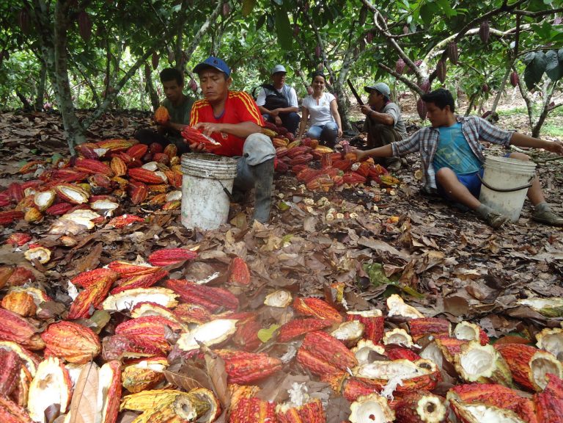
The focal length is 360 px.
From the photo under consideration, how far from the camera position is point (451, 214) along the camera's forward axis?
3332 mm

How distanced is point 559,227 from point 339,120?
331cm

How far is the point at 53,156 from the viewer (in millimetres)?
3633

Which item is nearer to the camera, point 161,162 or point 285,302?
point 285,302

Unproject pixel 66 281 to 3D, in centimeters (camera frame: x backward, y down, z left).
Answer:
(-184, 36, 110)

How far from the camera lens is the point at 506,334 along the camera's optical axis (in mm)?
1595

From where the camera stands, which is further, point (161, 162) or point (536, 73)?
point (161, 162)

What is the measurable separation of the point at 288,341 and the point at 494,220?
7.68 feet

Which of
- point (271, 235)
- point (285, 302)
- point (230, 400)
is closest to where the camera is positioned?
point (230, 400)

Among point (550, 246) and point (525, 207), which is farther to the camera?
point (525, 207)

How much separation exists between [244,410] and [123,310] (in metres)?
0.75

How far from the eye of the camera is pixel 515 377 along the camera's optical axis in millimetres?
1278

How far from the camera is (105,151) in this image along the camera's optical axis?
3.31 metres

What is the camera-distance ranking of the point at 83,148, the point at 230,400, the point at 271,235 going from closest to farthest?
the point at 230,400 < the point at 271,235 < the point at 83,148

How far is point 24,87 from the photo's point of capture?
31.6 ft

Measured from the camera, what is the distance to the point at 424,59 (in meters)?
3.42

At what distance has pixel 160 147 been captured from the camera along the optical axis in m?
3.68

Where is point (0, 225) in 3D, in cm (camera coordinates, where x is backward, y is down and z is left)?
(-250, 9, 195)

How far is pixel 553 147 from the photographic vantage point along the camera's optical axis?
3041mm

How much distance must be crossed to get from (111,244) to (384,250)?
1.74m

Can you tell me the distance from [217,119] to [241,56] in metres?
6.14

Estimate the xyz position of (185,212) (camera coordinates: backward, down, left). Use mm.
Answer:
(-2570, 8, 687)

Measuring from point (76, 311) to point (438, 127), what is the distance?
336cm
